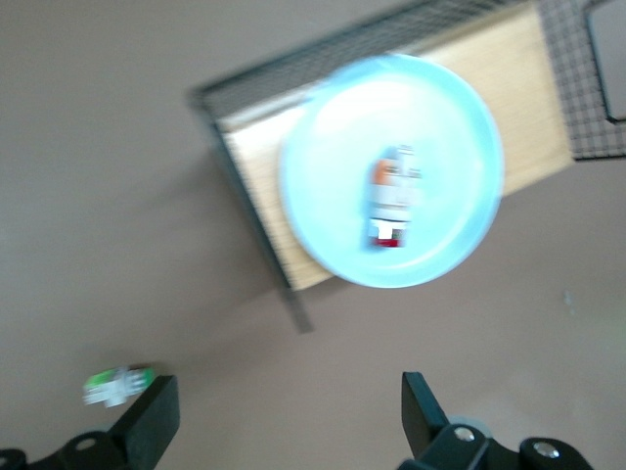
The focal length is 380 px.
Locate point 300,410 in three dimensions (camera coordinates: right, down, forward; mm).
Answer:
(-21, 236, 520)

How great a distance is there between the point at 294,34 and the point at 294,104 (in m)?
0.196

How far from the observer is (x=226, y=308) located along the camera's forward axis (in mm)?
478

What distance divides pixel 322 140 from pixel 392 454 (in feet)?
1.600

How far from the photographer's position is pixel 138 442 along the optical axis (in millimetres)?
117

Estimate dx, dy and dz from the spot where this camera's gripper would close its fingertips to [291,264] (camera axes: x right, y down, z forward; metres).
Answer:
(-0.010, -0.040, 0.160)

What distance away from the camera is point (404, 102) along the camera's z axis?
30.9cm

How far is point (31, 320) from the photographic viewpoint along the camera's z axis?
438 mm

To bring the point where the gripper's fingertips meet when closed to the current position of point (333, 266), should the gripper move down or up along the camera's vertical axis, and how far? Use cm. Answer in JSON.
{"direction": "up", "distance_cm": 3.9}

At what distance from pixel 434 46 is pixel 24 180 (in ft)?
1.447

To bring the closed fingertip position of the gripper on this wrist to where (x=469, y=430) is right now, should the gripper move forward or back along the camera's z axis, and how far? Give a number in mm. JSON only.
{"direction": "back", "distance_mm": 60}

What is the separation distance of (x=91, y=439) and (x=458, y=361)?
54.0 centimetres

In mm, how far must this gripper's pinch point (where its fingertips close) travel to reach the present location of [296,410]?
395

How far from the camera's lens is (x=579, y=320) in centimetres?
58.3

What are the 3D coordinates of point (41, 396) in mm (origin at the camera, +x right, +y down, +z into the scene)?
(-332, 189, 454)

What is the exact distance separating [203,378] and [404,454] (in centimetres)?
32.1

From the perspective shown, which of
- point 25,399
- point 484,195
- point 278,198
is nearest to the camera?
point 278,198

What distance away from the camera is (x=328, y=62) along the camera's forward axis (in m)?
0.255

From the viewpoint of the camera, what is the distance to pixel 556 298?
0.568 m

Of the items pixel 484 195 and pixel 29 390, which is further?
pixel 29 390

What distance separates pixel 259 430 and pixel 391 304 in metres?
0.249

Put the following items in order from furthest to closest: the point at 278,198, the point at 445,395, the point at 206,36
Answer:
the point at 445,395, the point at 206,36, the point at 278,198

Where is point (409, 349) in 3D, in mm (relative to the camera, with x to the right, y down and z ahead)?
(132, 155, 535)

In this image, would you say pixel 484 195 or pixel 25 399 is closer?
pixel 484 195

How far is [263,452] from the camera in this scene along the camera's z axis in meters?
0.521

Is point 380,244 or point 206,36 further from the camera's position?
point 206,36

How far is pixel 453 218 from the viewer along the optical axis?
0.337m
